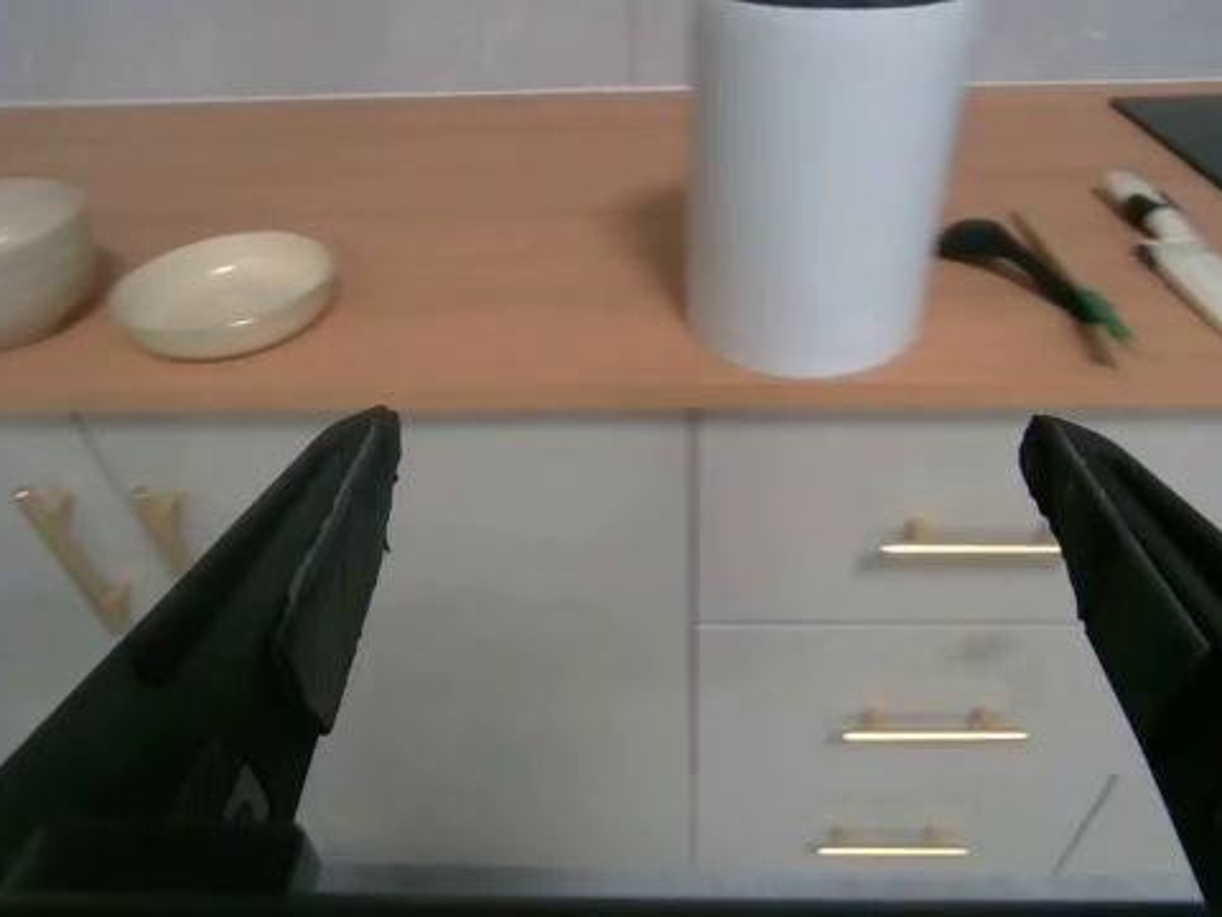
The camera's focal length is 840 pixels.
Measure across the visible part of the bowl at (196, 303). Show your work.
True size ~ 12.5 cm
Edge pixels: (120, 323), (335, 269)
Size in the image = sqrt((335 - 120)**2 + (323 - 269)**2) = 222 px
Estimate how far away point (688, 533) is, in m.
0.54
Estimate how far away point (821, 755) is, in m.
0.72
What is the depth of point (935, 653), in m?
0.62
